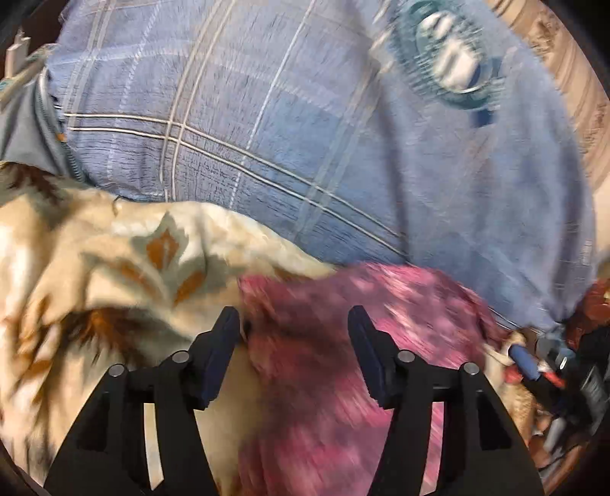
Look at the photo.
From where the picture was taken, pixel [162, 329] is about 0.148 metres away.
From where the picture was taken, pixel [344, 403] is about 0.144 metres away.
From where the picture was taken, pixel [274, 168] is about 0.206 metres away.
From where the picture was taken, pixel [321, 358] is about 0.173 metres away.
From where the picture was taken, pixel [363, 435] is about 0.130 metres away.
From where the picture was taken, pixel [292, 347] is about 0.181 metres away.
